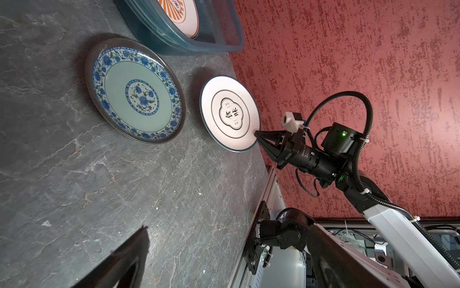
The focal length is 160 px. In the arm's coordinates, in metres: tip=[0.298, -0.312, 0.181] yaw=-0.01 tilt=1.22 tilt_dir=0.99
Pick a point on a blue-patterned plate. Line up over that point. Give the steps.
Blue-patterned plate: at (136, 93)
Going straight down, the gripper lands at: (98, 232)
Gap right in the image: about -0.005 m (measured parallel to the ground, though from here the point appears right of the landing spot)
Gap up in the image: about 0.177 m
Image right, in the arm's axes = (cos(yaw), sin(yaw)) = (cos(-0.01), sin(-0.01)) = (1.000, -0.010)
Image up, in the arm's axes = (-sin(yaw), cos(yaw)) = (0.010, 1.000)
Move = gap right * image right + gap up * image up = -0.005 * (1.000, -0.010) + 0.177 * (0.010, 1.000) = (-0.003, 0.177) m
New position = tip + move = (0.298, -0.312) + (-0.003, 0.177) = (0.295, -0.135) m
Distance to move = sqrt((-0.003)^2 + 0.177^2) = 0.177 m
Already lined up (within 0.02 m)? 0.177 >= 0.02, so no
